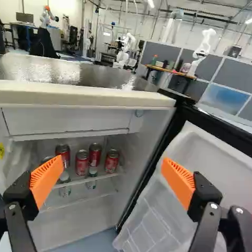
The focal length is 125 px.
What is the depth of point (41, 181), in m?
0.13
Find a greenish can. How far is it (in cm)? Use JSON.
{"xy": [65, 192], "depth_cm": 60.4}
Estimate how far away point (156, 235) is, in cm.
37.8
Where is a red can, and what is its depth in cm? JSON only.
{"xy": [81, 162], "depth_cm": 49.3}
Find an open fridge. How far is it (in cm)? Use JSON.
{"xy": [67, 116], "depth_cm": 32.6}
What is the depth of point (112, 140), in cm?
65.9
